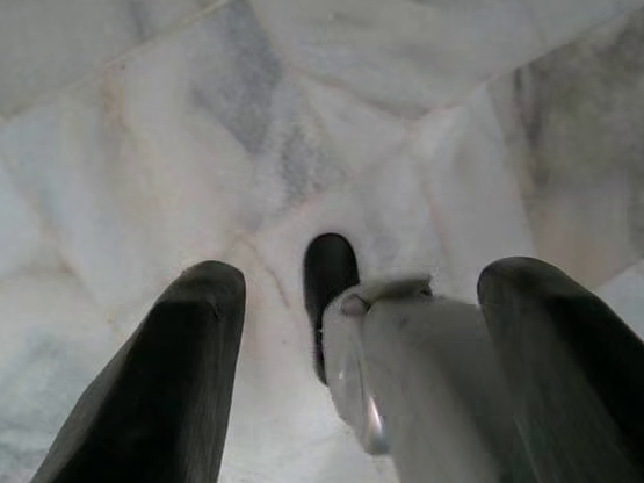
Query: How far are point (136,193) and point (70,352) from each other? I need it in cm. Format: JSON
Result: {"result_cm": 21.6}
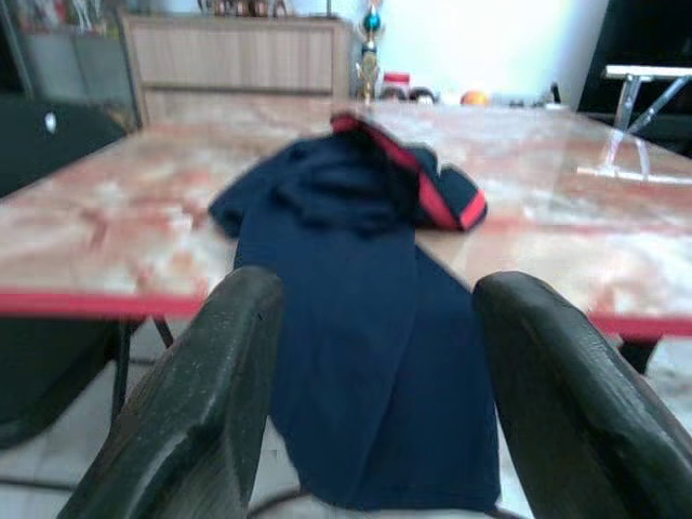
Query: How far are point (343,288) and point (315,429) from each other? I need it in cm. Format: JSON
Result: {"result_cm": 9.1}
